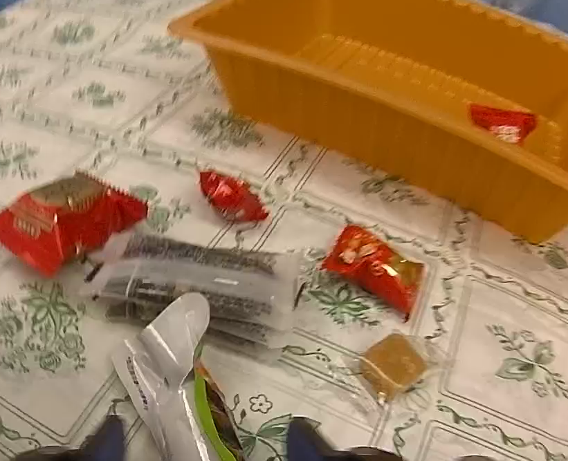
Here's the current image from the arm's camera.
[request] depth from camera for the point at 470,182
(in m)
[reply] About 0.27 m.
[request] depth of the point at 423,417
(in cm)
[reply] I'd estimate 19 cm.
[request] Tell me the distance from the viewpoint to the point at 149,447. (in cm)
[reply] About 17 cm from the camera.
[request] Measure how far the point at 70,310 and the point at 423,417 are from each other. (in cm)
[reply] 15 cm
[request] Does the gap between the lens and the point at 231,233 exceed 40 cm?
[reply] No
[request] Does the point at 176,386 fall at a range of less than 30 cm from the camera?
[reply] Yes
